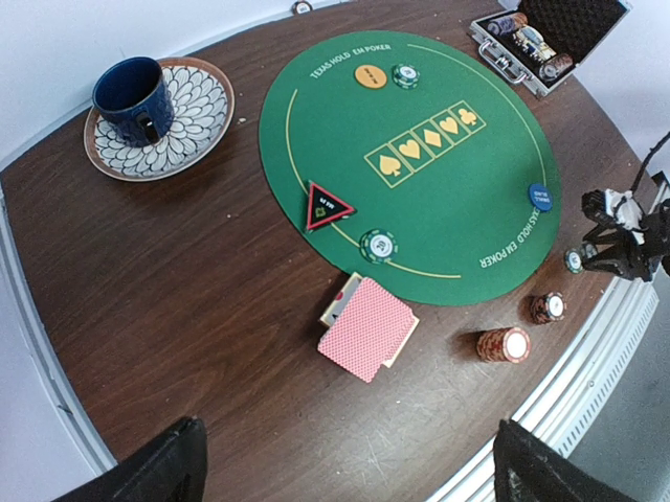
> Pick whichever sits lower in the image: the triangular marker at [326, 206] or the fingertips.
The fingertips.
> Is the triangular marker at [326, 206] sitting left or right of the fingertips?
Left.
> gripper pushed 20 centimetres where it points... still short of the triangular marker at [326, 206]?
Yes.
